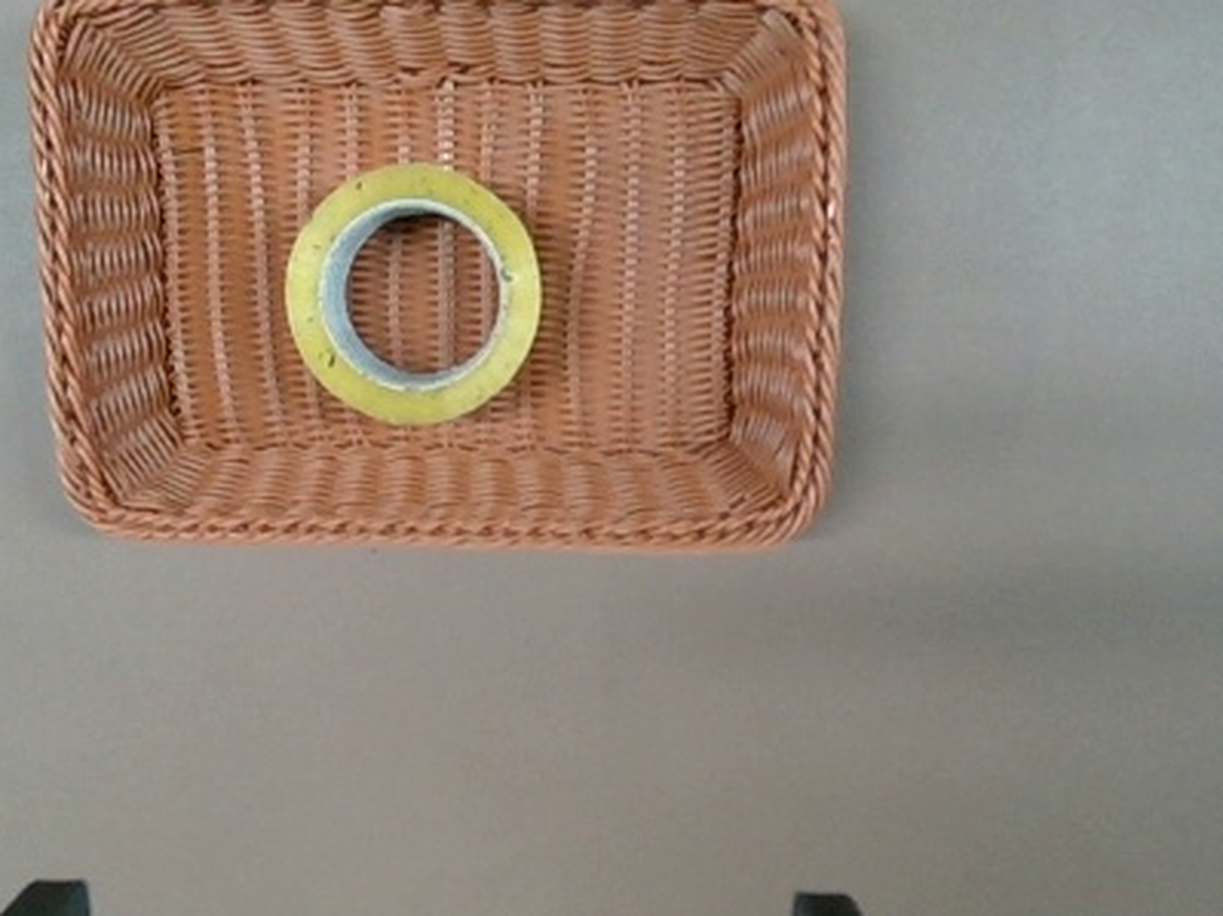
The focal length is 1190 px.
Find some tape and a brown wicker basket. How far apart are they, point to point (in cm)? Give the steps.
Tape: at (396, 191), depth ≈ 51.3 cm
Brown wicker basket: at (648, 111), depth ≈ 54.9 cm
Difference in the image plane ≈ 12.2 cm
Depth difference = 54.9 − 51.3 = 3.6 cm
Total distance = √(difference in the image plane² + depth difference²) = √(12.2² + 3.6²) = 12.7 cm
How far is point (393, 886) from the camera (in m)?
0.631
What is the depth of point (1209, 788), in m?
0.606
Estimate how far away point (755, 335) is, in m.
0.551
